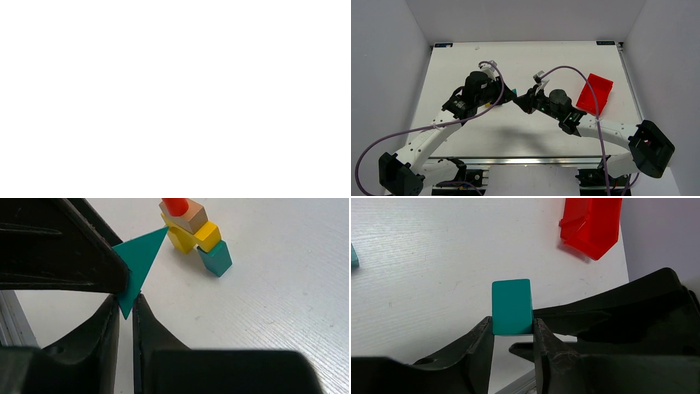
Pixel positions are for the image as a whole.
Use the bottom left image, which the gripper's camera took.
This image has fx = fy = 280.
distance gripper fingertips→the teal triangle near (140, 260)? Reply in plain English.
The separation between the fingertips and the teal triangle near (140, 260) measures 3 cm.
